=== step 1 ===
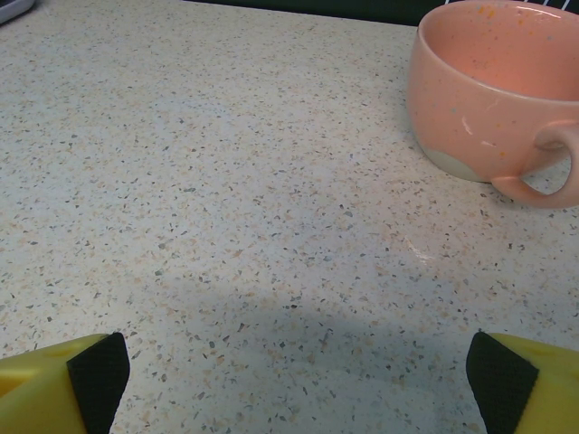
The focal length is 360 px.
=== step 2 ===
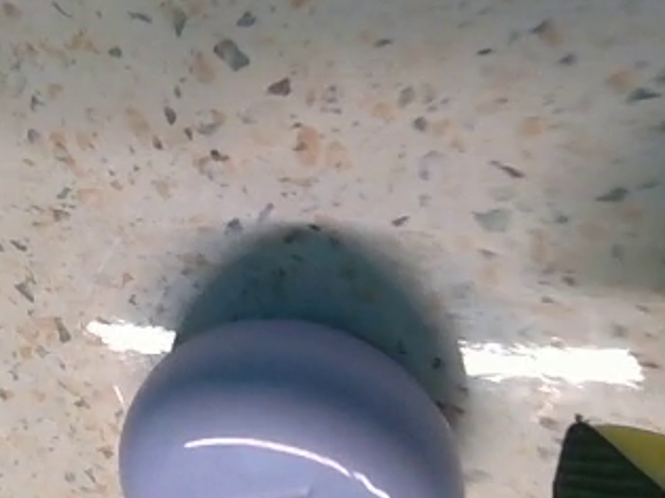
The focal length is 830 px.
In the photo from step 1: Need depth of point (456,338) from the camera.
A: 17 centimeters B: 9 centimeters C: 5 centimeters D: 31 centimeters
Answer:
A
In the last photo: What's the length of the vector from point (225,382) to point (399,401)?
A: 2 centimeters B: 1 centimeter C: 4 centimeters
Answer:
A
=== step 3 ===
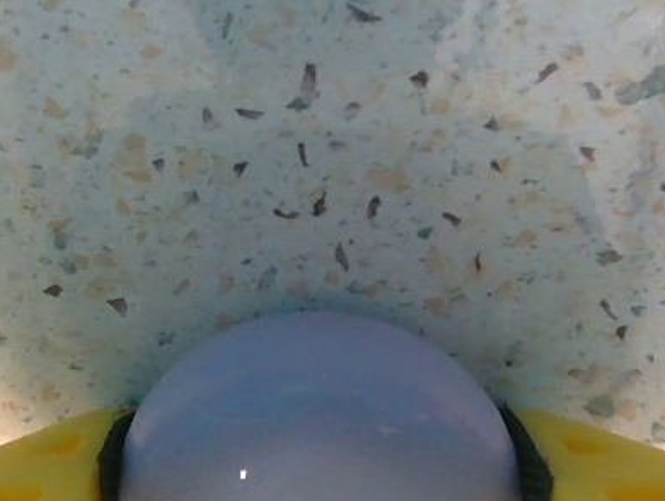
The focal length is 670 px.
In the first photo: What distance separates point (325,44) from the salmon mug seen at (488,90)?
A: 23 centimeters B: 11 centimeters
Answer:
A
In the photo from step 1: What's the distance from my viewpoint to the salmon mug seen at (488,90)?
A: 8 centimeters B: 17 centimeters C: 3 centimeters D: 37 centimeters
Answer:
B
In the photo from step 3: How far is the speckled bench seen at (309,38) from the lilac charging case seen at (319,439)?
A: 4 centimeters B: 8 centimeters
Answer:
A
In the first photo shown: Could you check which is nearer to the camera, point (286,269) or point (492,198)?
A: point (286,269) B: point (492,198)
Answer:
A
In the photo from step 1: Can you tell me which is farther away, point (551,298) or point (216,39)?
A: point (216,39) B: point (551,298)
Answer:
A
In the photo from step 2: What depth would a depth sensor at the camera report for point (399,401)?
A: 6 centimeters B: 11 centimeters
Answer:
B
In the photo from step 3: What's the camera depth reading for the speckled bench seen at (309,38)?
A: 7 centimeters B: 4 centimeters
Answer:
A
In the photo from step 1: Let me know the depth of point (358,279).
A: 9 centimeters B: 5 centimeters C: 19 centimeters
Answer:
C
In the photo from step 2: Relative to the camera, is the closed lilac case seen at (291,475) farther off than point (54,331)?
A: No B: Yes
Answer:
A
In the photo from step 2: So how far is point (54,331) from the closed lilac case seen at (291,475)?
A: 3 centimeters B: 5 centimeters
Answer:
B
